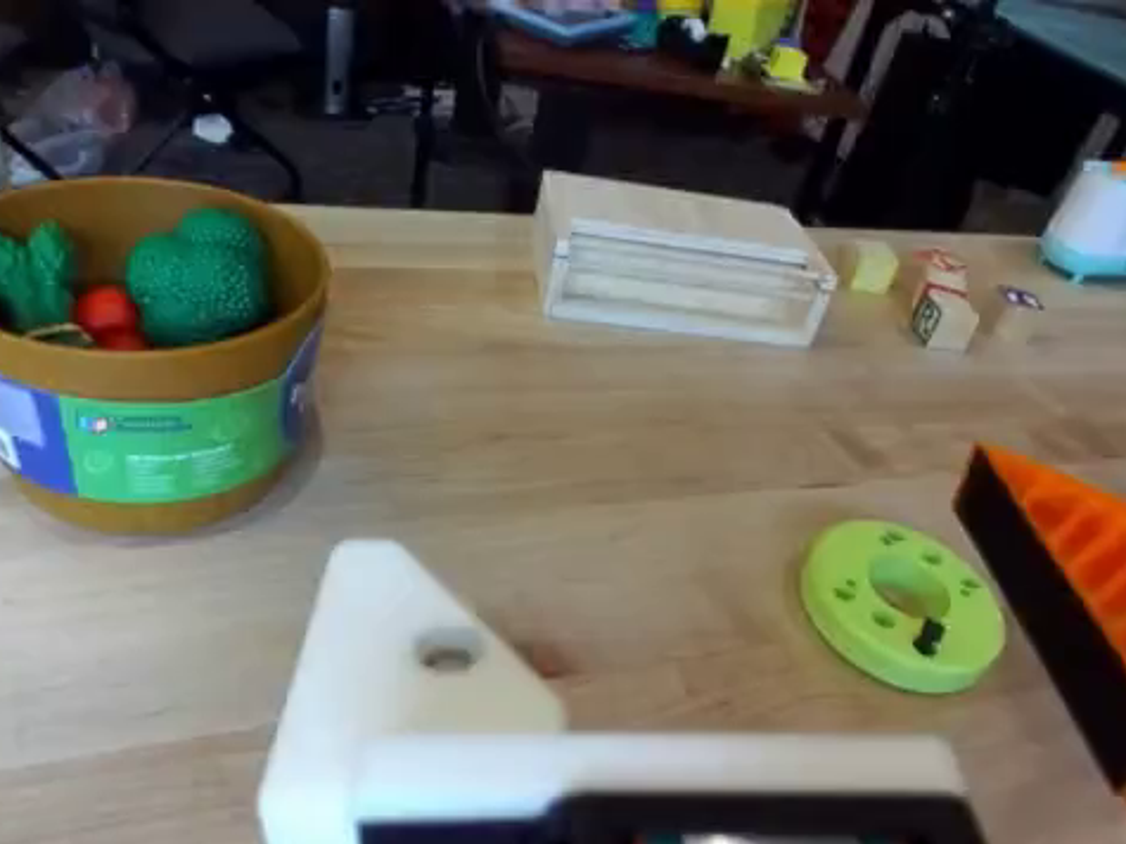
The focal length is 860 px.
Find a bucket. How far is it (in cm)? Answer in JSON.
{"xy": [148, 439], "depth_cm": 30.9}
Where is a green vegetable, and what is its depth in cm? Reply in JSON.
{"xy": [195, 280], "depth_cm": 34.4}
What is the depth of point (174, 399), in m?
0.300
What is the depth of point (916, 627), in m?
0.370
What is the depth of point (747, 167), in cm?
331.8
